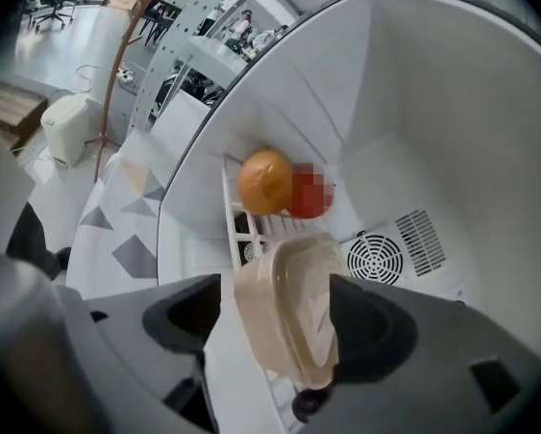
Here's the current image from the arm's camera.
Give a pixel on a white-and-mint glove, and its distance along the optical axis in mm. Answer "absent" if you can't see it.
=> absent
Does the photo show an orange? Write 1 for yes and 0 for no.
=> 1
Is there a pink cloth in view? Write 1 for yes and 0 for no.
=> 0
How far is the red fruit at 304,199 from me, looking through this camera? Roughly is fine. Answer "absent" if you can't see it.
=> 188 millimeters
